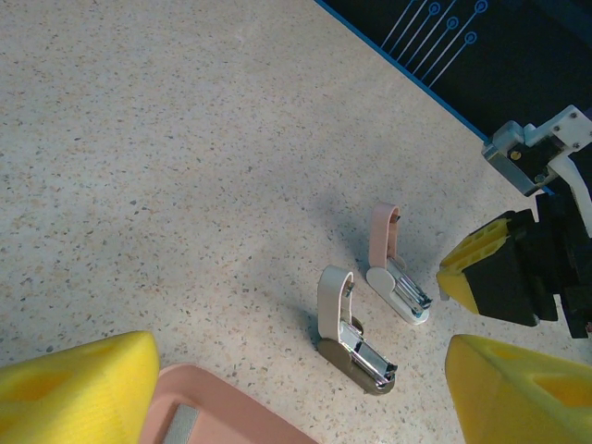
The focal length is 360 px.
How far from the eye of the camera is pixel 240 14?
48.5 cm

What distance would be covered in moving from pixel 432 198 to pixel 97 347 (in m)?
0.411

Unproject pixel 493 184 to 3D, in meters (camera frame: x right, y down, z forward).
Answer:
(0.283, -0.053, 0.513)

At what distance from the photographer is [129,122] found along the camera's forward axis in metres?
0.305

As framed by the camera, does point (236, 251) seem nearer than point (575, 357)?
Yes

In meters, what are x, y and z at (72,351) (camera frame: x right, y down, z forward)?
(-0.049, 0.028, 0.077)

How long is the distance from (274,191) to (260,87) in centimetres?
15.1

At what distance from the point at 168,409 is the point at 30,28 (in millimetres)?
344

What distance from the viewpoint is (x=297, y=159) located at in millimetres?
368

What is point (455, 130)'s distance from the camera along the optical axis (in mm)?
560

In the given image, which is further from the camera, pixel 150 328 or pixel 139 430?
pixel 150 328

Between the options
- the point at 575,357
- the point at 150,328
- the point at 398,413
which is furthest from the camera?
the point at 575,357

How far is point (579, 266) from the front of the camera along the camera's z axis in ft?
0.643

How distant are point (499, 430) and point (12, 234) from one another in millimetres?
264

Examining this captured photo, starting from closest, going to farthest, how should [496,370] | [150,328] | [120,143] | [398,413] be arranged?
[496,370] → [150,328] → [398,413] → [120,143]

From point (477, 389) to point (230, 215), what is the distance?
241mm

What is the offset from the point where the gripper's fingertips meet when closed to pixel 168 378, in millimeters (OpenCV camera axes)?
(-70, 50, 99)

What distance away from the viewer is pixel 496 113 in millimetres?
594

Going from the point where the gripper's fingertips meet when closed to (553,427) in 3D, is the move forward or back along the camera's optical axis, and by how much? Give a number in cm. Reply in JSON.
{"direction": "back", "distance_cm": 3.7}

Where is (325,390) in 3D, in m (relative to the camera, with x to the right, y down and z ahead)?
(0.020, 0.117, 0.247)

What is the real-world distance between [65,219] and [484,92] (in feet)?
2.029

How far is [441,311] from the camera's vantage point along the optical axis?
1.099 feet

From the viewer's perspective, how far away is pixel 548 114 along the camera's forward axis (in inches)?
21.86

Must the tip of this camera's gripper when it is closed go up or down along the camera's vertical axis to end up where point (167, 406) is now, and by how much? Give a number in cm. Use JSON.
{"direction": "down", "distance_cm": 7.1}

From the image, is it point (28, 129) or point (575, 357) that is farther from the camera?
point (575, 357)

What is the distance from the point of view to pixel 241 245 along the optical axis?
0.284m

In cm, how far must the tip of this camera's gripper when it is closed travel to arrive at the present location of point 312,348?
17.8
